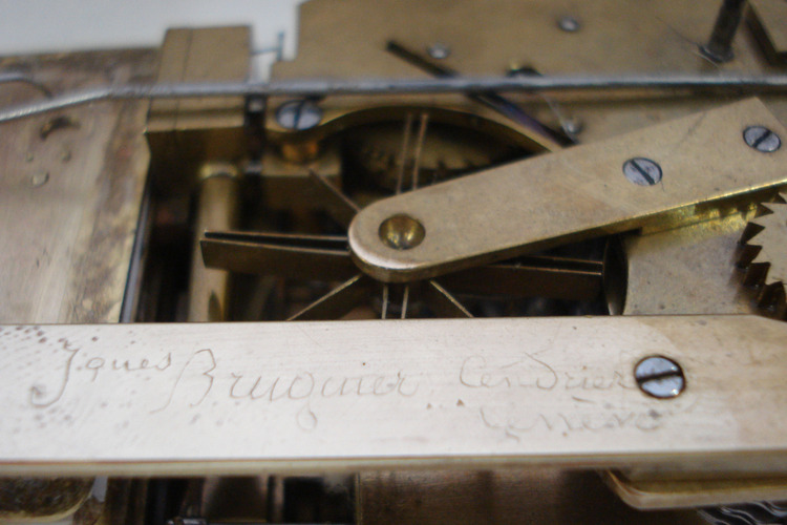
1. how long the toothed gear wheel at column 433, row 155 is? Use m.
roughly 0.022 metres
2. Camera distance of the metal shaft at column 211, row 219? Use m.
roughly 0.150 metres
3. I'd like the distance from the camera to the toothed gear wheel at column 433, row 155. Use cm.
roughly 15.3 centimetres
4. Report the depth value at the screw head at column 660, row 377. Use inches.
roughly 4.9 inches
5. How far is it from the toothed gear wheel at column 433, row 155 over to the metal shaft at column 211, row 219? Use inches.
roughly 1.1 inches
